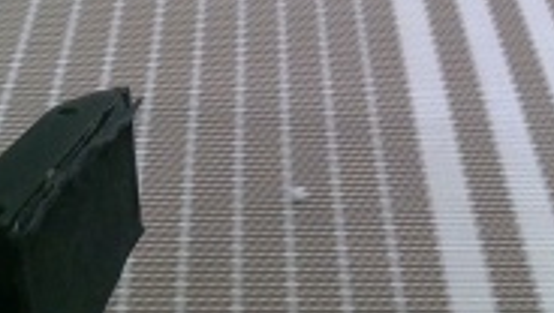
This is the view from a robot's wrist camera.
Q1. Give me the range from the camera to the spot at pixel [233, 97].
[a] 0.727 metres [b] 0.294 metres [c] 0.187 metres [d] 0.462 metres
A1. c

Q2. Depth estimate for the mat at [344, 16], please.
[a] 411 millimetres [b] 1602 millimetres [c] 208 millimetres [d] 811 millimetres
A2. c

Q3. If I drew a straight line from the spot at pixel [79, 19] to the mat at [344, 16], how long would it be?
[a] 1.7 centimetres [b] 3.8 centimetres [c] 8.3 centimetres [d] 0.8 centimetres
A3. c

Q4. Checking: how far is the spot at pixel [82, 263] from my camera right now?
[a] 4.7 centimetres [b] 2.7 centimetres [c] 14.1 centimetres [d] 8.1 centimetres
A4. d

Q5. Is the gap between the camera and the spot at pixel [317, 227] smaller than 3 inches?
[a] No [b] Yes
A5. a

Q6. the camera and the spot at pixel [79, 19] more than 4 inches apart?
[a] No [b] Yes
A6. b

